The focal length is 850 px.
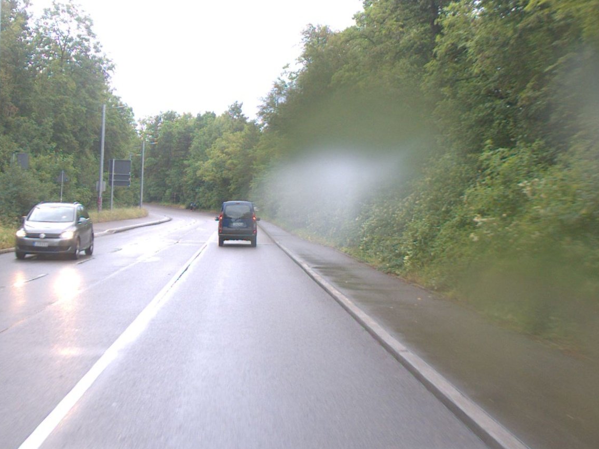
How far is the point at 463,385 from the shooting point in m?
6.99

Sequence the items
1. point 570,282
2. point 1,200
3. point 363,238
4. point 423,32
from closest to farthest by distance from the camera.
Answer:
point 570,282 → point 423,32 → point 363,238 → point 1,200

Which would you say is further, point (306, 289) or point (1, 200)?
point (1, 200)

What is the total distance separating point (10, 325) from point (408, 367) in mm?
5113

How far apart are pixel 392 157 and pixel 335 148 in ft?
57.0

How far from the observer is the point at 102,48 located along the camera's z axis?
74069 mm

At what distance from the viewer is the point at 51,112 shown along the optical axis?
64.1m

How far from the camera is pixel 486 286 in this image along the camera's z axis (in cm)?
1271

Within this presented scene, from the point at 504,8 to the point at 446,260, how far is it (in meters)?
4.78

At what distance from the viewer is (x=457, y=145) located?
1709 cm

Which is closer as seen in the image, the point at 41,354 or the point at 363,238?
the point at 41,354

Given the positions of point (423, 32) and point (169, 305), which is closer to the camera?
point (169, 305)

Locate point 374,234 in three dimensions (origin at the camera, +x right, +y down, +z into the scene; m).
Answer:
(2.12, 0.27, 23.92)

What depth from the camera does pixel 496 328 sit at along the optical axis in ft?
34.8

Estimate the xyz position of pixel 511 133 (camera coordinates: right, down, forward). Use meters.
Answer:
(4.37, -1.79, 17.68)

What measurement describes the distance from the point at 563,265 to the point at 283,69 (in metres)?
57.1

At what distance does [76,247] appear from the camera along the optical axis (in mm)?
24266

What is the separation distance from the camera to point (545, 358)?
855 cm

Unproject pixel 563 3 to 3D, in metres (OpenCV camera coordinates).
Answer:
(3.60, -2.88, 11.66)

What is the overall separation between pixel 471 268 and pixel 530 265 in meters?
2.45

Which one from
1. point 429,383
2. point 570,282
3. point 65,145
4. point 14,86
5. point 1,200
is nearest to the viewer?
point 429,383

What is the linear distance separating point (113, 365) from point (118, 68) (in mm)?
66511

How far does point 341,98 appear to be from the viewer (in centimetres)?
3853
